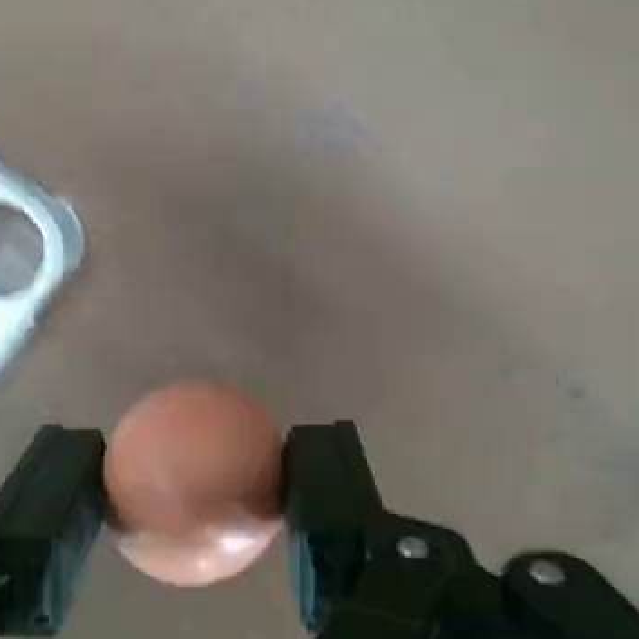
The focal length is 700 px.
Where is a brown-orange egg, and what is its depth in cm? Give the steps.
Position in the image: (192, 478)
Endpoints: (193, 381), (193, 585)
Span in pixels = 585 - 381 = 204 px
Physical span ~ 3.7 cm
Depth = focal length * physical span / span in pixels = 700 * 3.7 / 204 = 12.7 cm
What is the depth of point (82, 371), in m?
0.32
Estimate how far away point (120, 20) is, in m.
0.29
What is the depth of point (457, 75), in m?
0.28
